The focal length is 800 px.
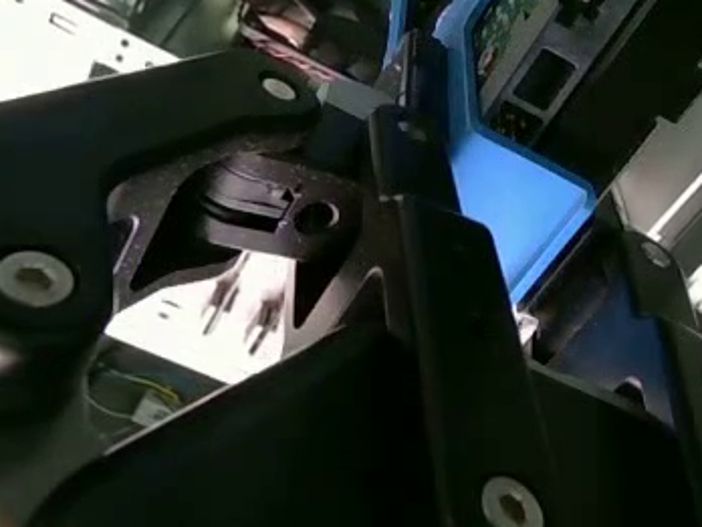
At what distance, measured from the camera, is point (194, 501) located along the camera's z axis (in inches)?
2.60

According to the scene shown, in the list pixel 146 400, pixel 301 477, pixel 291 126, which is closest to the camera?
pixel 301 477

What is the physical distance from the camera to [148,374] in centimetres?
187.9

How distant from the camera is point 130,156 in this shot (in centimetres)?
8.8

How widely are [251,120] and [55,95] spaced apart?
0.074ft

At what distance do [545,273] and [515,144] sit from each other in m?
0.024

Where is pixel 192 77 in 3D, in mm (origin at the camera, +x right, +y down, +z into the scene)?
(-20, -24, 102)

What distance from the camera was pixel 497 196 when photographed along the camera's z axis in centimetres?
12.9

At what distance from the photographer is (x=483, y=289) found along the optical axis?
0.089 metres

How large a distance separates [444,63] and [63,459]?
106 mm

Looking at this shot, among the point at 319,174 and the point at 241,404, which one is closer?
the point at 241,404

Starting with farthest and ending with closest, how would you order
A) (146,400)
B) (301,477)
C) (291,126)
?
(146,400) > (291,126) > (301,477)

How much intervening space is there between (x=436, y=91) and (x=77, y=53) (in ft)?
0.706

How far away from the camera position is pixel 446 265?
0.089 meters

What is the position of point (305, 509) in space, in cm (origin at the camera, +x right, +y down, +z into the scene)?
(-0.4, 2.0, 6.9)

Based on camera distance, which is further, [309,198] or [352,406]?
[309,198]

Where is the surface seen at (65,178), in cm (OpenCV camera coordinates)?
(-2.8, -0.9, 8.1)

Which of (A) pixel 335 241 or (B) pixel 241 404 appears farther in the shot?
(A) pixel 335 241

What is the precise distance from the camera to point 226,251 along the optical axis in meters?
0.110

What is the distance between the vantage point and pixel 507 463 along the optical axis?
0.233 feet

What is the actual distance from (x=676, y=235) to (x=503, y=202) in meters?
0.234

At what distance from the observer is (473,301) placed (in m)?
0.087

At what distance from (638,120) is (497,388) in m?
0.068
